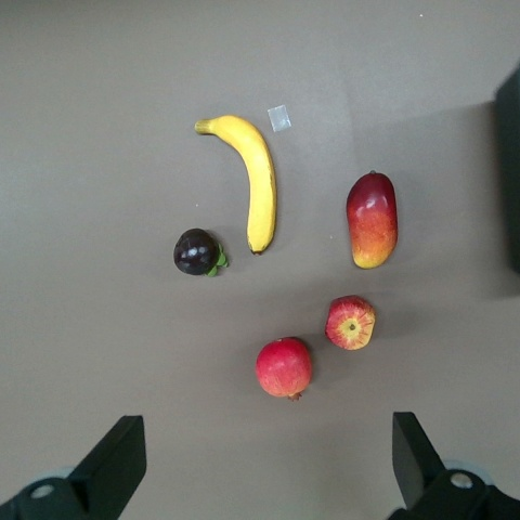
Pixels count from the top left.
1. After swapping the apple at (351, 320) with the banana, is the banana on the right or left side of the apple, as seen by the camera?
right
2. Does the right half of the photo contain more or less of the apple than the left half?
more
